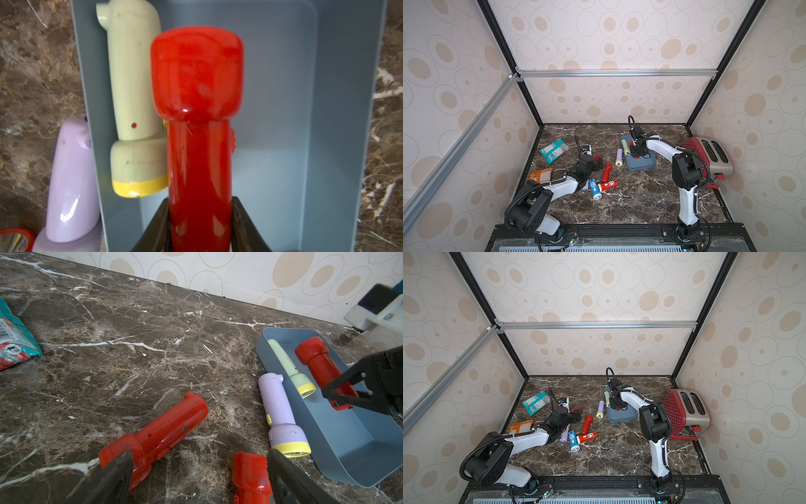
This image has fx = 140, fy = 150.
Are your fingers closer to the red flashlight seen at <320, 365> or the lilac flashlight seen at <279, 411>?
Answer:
the lilac flashlight
